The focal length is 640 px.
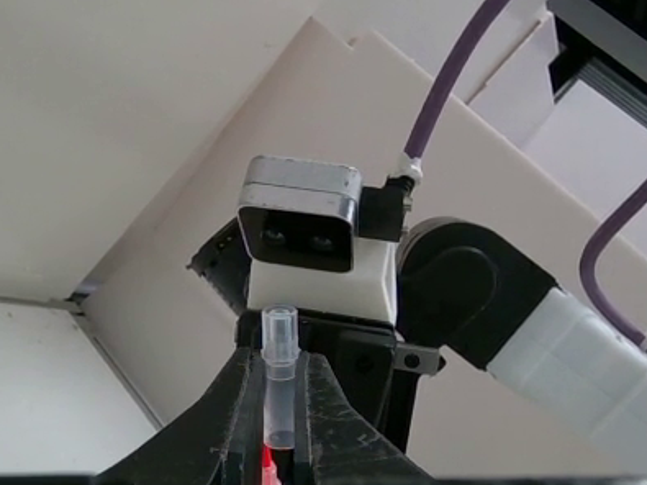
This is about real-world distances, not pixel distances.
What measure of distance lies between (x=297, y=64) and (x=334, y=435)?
0.812m

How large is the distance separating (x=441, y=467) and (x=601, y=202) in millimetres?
1439

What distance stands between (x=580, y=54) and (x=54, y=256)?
12.517ft

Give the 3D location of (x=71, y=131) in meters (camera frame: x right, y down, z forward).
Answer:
(-0.263, -0.114, 0.670)

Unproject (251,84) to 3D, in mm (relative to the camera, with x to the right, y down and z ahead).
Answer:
(-92, -200, 831)

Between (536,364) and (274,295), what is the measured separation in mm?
141

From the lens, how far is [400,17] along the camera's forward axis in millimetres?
989

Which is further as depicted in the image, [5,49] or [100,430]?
[100,430]

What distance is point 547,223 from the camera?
717mm

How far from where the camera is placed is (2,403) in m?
0.605

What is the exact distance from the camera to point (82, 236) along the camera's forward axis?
797 mm

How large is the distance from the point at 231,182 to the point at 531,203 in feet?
1.279

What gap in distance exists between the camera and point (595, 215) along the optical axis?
27.73 inches

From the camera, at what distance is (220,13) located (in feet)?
2.324

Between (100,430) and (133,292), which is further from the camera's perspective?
(133,292)

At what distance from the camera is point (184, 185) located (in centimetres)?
90.9

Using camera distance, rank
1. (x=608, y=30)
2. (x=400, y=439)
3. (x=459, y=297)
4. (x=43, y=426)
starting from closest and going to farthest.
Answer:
1. (x=400, y=439)
2. (x=459, y=297)
3. (x=43, y=426)
4. (x=608, y=30)

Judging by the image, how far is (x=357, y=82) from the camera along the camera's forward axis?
0.825 meters

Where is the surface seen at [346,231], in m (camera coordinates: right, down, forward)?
(0.008, -0.003, 0.226)

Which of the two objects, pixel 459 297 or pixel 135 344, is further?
pixel 135 344

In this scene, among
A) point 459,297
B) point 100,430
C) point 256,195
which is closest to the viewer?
point 256,195

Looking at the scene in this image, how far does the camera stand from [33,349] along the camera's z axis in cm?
71.5

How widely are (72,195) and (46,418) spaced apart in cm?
25.5
